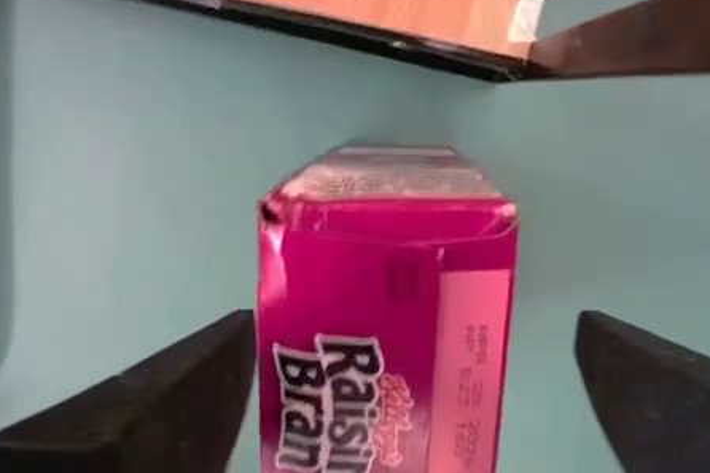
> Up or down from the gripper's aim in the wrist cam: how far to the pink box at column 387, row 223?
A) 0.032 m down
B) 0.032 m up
B
